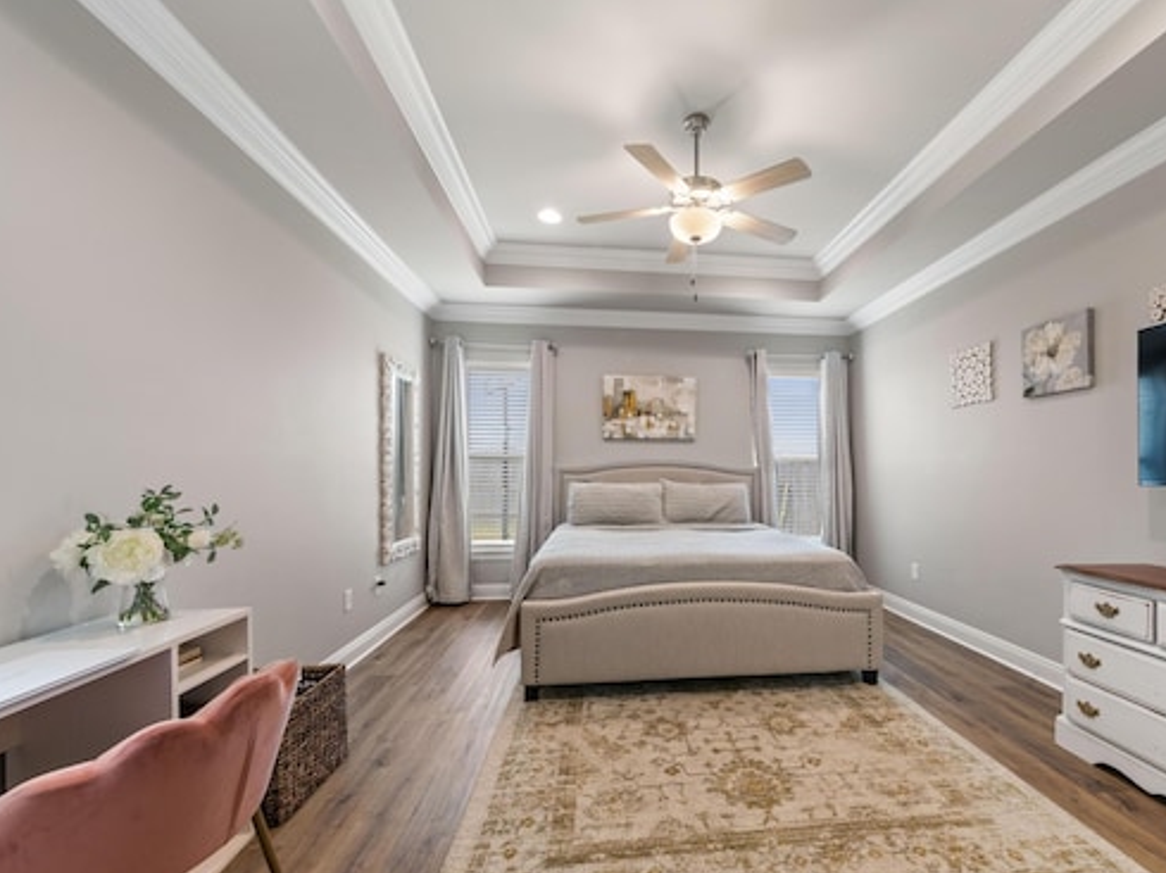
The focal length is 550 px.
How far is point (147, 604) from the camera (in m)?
1.568
